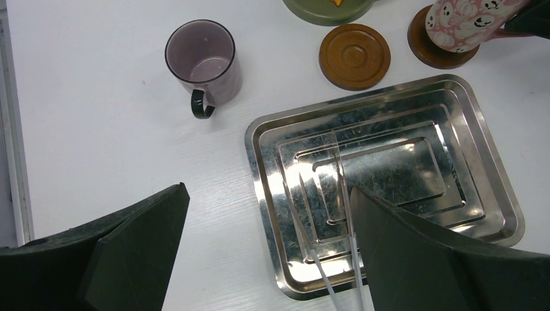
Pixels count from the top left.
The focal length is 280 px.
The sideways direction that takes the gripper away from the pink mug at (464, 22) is left.
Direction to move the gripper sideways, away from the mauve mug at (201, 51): right.
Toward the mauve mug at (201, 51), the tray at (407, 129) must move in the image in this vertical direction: up.
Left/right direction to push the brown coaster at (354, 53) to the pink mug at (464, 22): right.
